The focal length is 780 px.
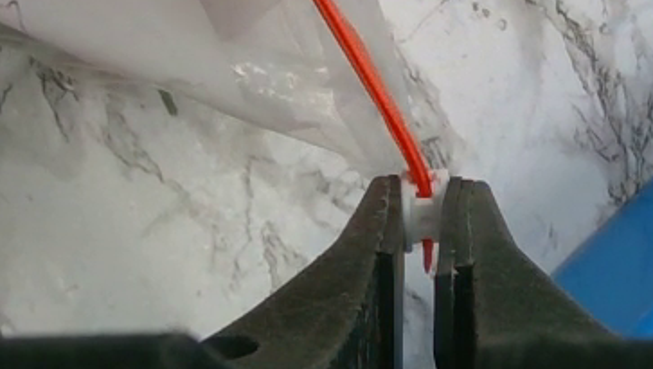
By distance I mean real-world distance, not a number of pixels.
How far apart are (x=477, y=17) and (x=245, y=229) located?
16.1 centimetres

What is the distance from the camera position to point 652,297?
33.0cm

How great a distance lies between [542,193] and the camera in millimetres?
428

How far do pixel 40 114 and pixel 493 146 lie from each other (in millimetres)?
217

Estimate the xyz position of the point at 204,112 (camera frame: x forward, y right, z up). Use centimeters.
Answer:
(36.1, -5.3, 3.3)

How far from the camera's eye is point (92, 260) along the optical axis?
0.352 meters

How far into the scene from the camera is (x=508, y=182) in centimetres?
41.9

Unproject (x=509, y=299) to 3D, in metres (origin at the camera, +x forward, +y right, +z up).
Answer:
(0.085, 0.020, -0.013)

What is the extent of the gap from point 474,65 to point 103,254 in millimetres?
199

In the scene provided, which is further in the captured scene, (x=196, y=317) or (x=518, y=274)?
(x=196, y=317)

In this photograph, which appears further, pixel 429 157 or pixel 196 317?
pixel 429 157

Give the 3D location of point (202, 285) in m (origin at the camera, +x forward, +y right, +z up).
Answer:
(0.369, -0.053, -0.044)

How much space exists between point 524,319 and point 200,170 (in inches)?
11.54

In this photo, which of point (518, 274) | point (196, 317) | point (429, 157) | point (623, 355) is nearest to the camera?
point (623, 355)

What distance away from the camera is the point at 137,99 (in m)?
0.350

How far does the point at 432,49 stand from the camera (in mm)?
396

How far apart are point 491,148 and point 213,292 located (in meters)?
0.158

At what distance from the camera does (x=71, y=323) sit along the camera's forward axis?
1.155 ft

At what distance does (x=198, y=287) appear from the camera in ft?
1.207

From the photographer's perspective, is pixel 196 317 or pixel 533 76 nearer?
pixel 196 317

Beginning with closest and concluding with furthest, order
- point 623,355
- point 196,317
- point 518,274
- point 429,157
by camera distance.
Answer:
point 623,355 < point 518,274 < point 196,317 < point 429,157

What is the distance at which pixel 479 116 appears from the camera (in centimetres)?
40.9
